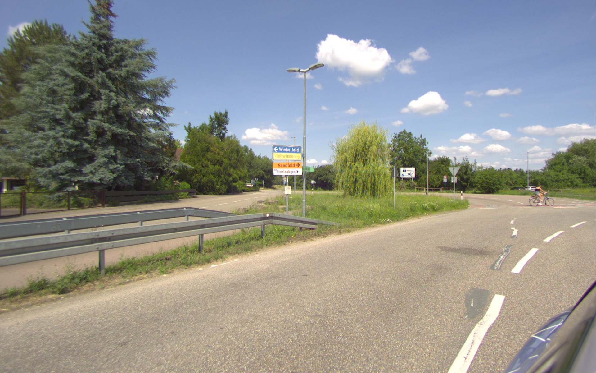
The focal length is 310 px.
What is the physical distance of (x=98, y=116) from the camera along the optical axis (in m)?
19.8

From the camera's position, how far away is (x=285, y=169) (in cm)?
1018

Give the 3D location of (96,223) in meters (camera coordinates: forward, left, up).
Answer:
(7.37, 4.72, -0.92)

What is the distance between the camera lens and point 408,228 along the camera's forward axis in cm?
1114

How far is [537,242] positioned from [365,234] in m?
4.38

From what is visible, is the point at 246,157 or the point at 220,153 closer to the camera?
the point at 220,153

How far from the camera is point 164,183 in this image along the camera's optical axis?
101ft

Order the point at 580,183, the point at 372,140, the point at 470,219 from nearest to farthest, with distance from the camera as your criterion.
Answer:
the point at 470,219, the point at 372,140, the point at 580,183

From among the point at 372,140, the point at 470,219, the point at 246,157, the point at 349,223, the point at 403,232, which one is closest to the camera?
the point at 403,232

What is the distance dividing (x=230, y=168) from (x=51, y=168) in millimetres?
26859

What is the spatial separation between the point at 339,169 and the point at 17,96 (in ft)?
109

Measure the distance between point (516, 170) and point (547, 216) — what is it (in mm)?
74665

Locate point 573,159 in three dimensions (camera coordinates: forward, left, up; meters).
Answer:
(78.92, -71.60, 5.64)

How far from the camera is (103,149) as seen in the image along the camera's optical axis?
1984 centimetres

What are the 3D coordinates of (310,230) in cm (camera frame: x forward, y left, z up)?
(955, -51, -141)

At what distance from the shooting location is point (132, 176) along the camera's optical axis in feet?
70.8

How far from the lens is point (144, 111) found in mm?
31863

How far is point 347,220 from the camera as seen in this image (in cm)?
1156

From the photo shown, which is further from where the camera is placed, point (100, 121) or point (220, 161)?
point (220, 161)

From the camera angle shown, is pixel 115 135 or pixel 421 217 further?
pixel 115 135

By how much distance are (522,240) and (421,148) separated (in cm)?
7290

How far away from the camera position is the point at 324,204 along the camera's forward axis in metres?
16.7

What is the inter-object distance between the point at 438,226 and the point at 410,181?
70.2 m
